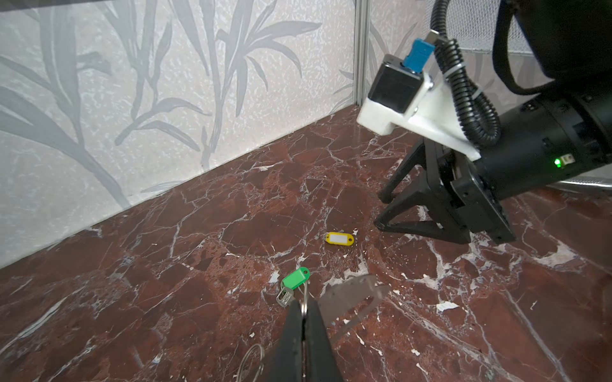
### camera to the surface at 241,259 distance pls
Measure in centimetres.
37.2

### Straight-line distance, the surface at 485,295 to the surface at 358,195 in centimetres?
24.2

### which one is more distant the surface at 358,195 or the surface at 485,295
surface at 358,195

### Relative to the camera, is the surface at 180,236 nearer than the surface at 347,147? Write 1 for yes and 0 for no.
1

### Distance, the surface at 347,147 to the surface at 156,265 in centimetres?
49.6

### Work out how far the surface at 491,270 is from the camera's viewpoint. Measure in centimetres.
31.3

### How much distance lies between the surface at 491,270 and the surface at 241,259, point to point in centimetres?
38.7

